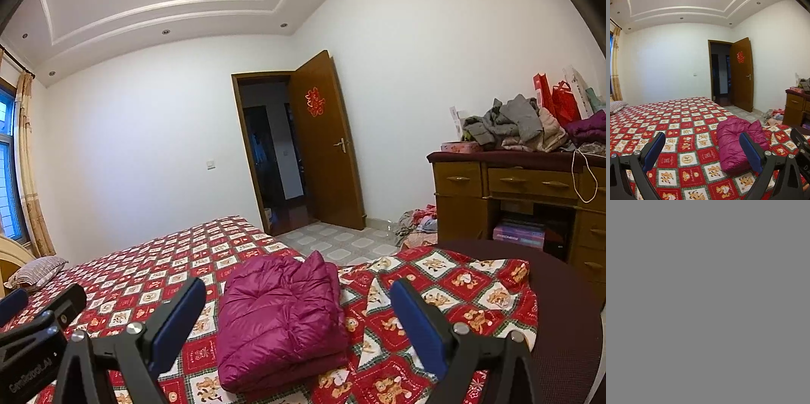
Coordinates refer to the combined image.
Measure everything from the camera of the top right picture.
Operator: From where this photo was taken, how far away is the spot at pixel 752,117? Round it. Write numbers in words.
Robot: One hundred ninety-one centimetres.
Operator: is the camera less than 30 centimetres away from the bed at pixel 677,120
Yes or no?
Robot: No.
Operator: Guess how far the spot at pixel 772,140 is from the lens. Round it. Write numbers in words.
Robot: Thirty-six centimetres.
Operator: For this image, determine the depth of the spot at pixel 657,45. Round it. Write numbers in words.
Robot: One hundred eighty centimetres.
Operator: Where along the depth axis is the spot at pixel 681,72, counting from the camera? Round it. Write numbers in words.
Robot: Two hundred seventeen centimetres.
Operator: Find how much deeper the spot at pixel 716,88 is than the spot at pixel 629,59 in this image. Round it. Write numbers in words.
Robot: Two hundred fifty-five centimetres.
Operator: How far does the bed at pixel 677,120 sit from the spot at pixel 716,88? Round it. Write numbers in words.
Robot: Three hundred fifty-two centimetres.
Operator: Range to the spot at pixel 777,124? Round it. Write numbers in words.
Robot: One hundred fourteen centimetres.
